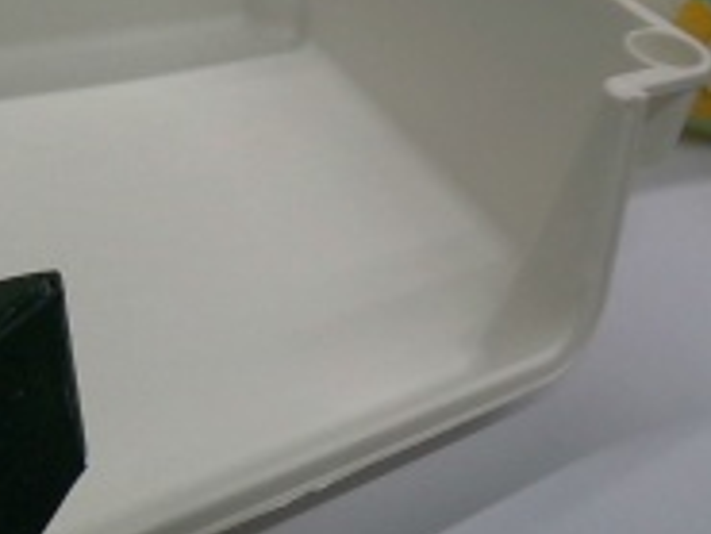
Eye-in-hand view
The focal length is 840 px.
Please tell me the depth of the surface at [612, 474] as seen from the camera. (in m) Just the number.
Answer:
0.190
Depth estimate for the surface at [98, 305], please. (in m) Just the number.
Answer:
0.211
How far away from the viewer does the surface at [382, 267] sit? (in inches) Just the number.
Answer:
9.1
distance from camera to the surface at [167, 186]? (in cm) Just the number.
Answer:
24.7
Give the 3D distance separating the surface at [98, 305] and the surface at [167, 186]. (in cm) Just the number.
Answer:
4.9
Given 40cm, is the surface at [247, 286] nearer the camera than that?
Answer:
yep
